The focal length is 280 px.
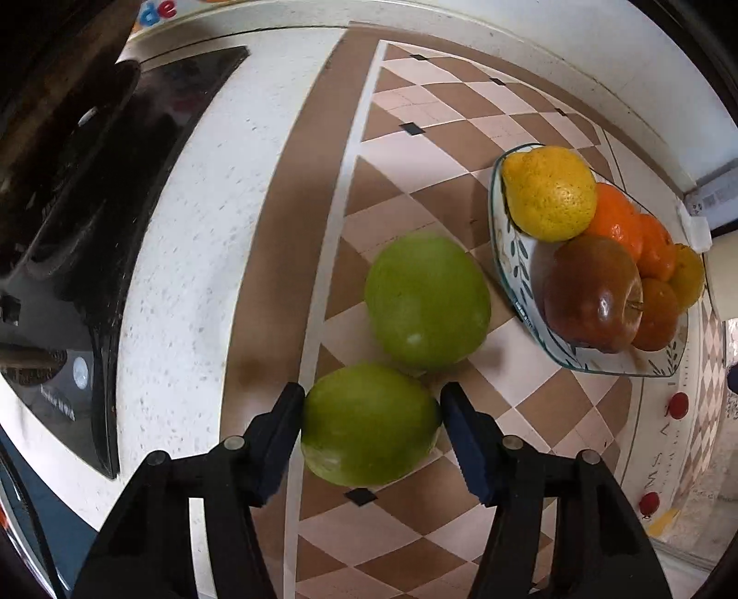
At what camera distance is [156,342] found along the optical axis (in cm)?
13.5

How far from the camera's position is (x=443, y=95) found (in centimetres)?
17.9

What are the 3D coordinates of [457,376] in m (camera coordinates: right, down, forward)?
(0.048, 0.035, 0.149)

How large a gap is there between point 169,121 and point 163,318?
0.567ft

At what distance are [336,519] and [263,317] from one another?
0.124m

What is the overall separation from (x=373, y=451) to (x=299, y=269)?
100 millimetres

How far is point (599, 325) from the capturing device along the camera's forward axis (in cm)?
10.1

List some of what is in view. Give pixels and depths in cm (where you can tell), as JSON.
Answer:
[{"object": "dark pan", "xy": [69, 161]}, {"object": "lemon", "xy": [549, 194], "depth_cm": 11.0}, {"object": "patterned plate", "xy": [508, 263], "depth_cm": 13.9}, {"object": "red-brown apple", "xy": [593, 295], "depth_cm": 10.1}]

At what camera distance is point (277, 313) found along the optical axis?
144 mm

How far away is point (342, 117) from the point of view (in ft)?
0.544

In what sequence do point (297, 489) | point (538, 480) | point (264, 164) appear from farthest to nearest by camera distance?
point (264, 164) → point (297, 489) → point (538, 480)

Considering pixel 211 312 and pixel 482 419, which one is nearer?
pixel 482 419

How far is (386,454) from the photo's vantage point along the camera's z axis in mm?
92

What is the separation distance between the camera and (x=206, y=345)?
0.138 meters

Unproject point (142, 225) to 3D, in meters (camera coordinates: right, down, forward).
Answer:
(-0.158, -0.060, 0.141)

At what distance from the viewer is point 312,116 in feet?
0.537

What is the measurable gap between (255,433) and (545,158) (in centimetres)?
17.5

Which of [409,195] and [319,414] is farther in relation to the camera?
[409,195]
